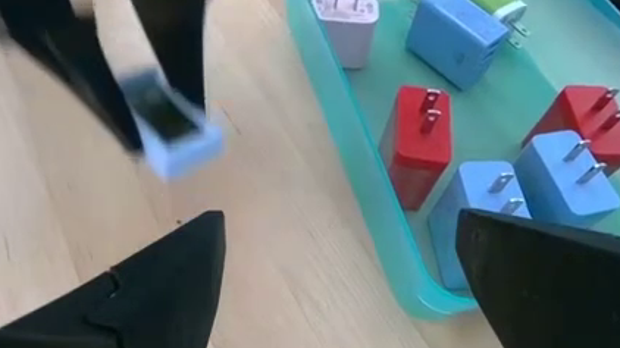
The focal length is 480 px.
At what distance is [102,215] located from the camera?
0.27 m

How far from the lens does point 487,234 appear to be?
0.09 meters

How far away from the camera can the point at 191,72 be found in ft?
0.76

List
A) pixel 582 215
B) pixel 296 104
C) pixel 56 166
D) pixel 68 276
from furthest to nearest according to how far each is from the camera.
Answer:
pixel 296 104
pixel 56 166
pixel 68 276
pixel 582 215

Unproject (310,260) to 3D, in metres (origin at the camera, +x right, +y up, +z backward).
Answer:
(0.000, -0.047, -0.263)

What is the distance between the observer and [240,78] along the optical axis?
0.32 meters

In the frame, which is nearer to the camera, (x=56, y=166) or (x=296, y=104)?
(x=56, y=166)

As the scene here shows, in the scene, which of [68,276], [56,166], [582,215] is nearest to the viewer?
[582,215]

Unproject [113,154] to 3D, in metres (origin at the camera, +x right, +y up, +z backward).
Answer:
(-0.119, 0.012, -0.286)

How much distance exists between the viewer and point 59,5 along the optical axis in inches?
6.89

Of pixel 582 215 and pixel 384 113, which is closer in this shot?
pixel 582 215

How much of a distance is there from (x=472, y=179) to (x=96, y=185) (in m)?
0.21

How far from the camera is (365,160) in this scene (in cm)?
24.3

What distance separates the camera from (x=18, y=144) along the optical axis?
11.19 inches

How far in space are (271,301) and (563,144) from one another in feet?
0.56

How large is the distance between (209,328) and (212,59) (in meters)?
0.26

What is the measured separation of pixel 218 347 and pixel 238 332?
1.2 centimetres

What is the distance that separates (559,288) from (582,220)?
0.18m

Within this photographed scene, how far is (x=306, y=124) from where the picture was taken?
12.15 inches

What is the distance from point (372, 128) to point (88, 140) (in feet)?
0.58

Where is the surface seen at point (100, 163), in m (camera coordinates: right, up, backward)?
(-0.125, 0.006, -0.282)

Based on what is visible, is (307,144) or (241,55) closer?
(307,144)

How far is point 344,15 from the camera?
0.30 m
